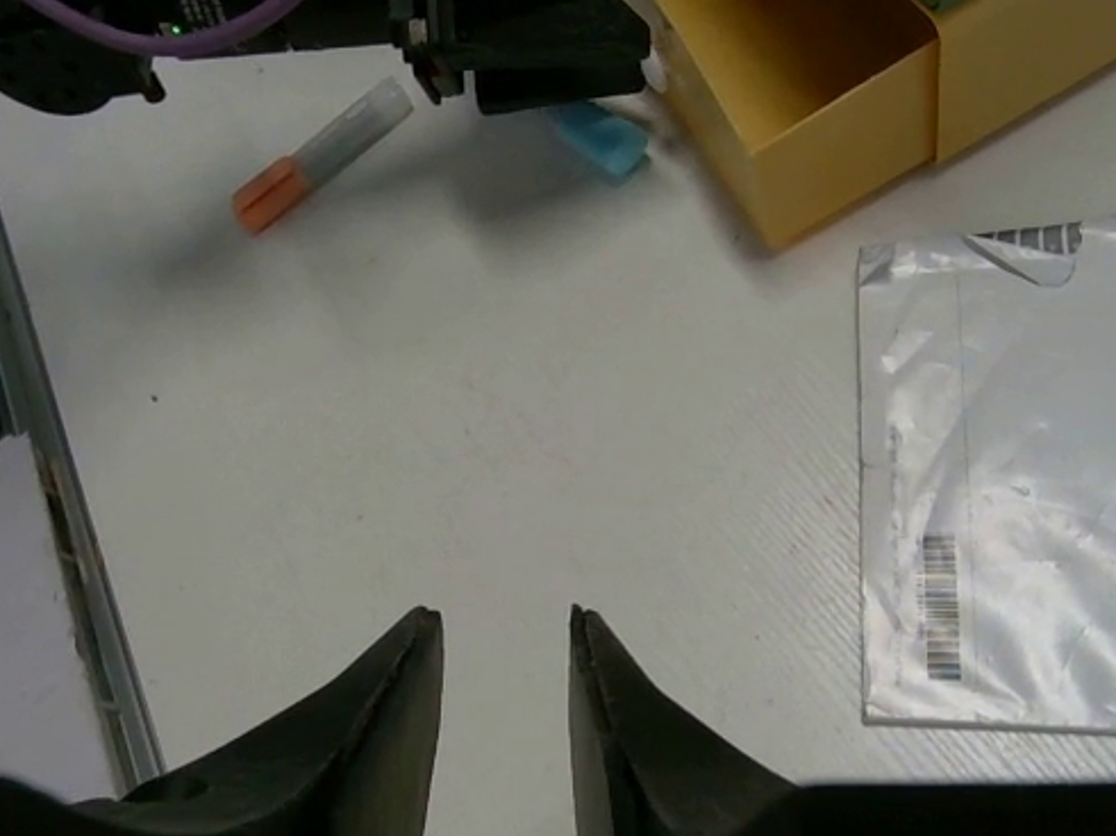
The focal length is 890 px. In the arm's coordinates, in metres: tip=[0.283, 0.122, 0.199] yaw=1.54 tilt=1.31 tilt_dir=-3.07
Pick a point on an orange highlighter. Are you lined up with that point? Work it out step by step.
Orange highlighter: pixel (276, 191)
Spot straight below the gripper: (707, 780)
Gap right in the picture ≈ -0.216 m
Gap up in the picture ≈ 0.322 m
Picture right, in the arm's axes = (cos(yaw), sin(yaw)) = (cos(1.54), sin(1.54)) = (0.031, 1.000)
Picture up, in the arm's axes = (-sin(yaw), cos(yaw)) = (-1.000, 0.031)
Move = gap right × picture right + gap up × picture up = -0.216 × (0.031, 1.000) + 0.322 × (-1.000, 0.031) = (-0.329, -0.206) m
New position = tip + move = (0.283, 0.122) + (-0.329, -0.206) = (-0.046, -0.084) m
Length of the move = √((-0.329)² + (-0.206)²) = 0.388 m
Lined up (within 0.02 m)? 0.388 ≥ 0.02, so no
